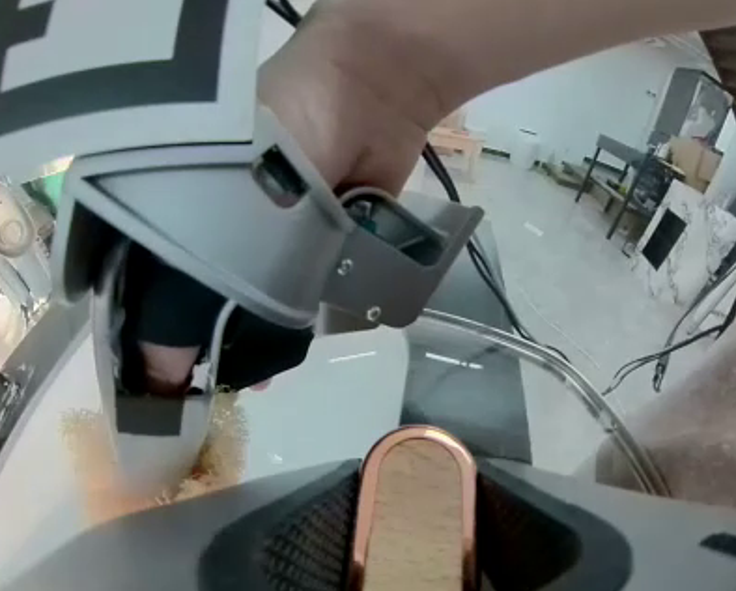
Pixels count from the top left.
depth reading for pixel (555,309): 54.4 inches
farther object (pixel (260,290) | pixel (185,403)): pixel (185,403)
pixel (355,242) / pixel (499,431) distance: 5.4 inches
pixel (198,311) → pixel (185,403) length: 1.4 inches
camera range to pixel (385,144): 4.1 inches
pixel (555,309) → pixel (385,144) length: 65.3 inches
